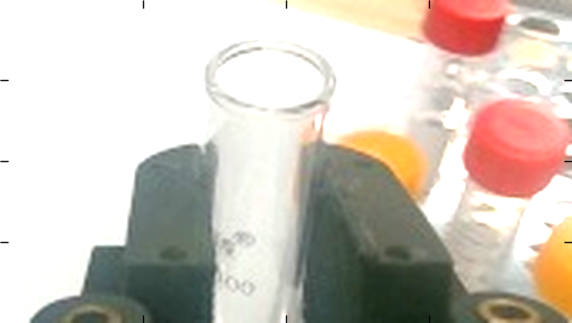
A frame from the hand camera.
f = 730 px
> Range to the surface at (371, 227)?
3.3 inches.
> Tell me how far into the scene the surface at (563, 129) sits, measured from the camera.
6.4 inches.
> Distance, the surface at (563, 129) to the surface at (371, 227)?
3.7 inches.
